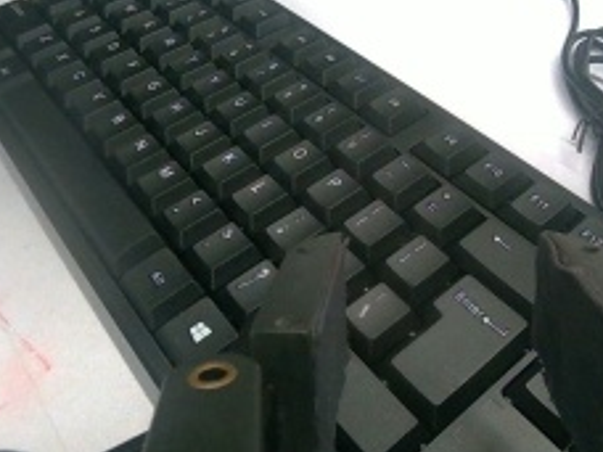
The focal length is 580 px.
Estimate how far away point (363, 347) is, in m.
0.15
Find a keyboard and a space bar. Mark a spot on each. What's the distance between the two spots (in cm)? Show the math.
Keyboard: pixel (210, 136), depth ≈ 19.7 cm
Space bar: pixel (117, 228), depth ≈ 17.5 cm
Offset in the image plane ≈ 3.9 cm
Depth offset = 19.7 − 17.5 = 2.2 cm
Distance = √(offset in the image plane² + depth offset²) = √(3.9² + 2.2²) = 4.5 cm
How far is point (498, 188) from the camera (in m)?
0.17
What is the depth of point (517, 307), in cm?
15.2
